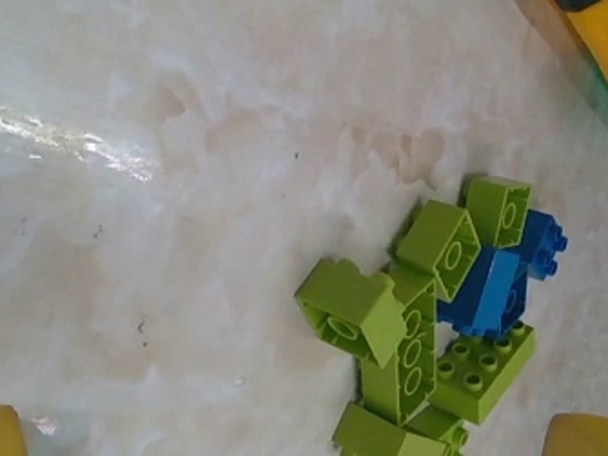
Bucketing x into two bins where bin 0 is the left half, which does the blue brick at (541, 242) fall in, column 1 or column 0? column 1
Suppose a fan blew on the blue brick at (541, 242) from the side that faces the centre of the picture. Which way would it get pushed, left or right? right
